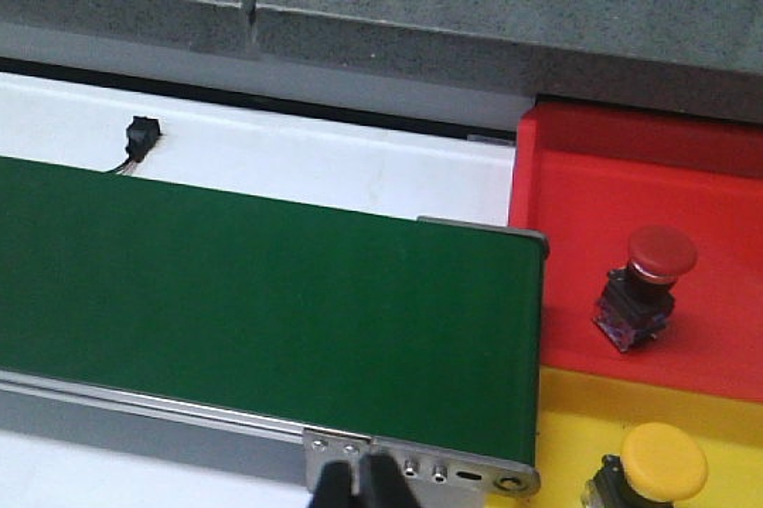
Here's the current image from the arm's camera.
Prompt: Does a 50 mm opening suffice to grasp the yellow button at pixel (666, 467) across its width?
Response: yes

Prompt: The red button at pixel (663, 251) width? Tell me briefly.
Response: Just about 37 mm.

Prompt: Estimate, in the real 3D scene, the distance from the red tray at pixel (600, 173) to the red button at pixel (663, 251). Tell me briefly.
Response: Estimated: 174 mm.

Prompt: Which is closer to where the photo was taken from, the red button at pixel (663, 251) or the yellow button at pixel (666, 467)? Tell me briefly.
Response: The yellow button is closer to the camera.

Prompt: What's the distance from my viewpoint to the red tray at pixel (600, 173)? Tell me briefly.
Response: 548 mm from the camera.

